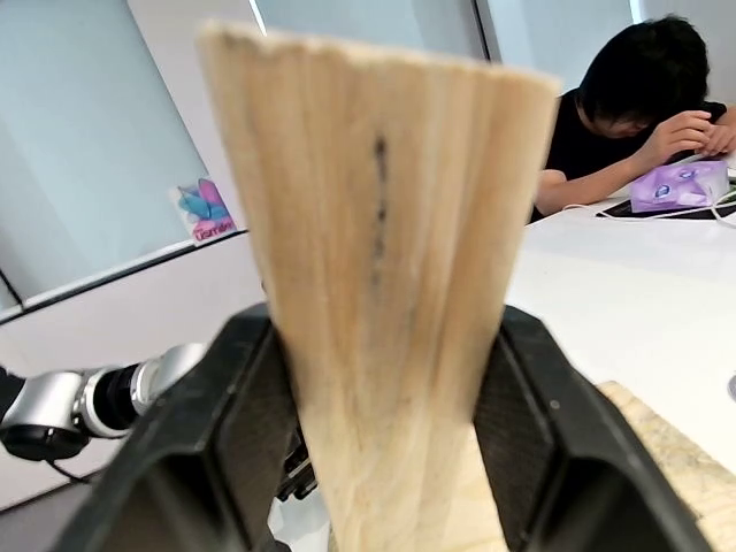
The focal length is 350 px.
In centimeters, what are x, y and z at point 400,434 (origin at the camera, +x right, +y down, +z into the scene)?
(0.6, 3.2, 7.8)

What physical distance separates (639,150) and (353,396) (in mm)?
983

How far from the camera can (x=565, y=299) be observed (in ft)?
1.528

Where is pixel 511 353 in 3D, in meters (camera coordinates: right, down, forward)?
(0.025, 0.011, 0.063)

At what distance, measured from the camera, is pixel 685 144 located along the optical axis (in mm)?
701

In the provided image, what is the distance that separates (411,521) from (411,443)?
0.120 feet

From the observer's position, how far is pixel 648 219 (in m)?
0.639

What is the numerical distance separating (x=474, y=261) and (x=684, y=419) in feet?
0.974

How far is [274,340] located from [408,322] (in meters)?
0.026

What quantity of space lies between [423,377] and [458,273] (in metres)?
0.023

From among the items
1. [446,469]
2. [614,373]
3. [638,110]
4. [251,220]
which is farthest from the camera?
[638,110]

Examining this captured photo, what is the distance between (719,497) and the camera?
175 millimetres

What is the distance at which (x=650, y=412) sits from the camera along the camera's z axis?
10.42 inches

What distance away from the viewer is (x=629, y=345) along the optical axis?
34.3 centimetres

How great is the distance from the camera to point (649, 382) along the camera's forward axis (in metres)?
0.292

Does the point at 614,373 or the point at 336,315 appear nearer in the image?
the point at 336,315

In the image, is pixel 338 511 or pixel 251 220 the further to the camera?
pixel 338 511

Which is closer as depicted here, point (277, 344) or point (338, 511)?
point (277, 344)

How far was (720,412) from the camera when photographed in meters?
0.243

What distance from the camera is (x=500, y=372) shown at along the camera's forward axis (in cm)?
6.5

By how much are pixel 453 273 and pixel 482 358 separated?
0.021 metres

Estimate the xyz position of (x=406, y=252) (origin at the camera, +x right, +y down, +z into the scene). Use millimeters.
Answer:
(6, -7, 58)

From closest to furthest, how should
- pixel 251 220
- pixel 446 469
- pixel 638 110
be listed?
pixel 251 220, pixel 446 469, pixel 638 110
